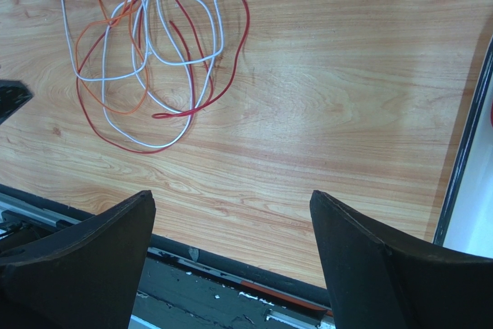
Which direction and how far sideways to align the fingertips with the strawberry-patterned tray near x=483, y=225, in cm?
17.1 cm to the right
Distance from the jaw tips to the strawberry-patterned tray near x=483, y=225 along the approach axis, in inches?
0.5 in
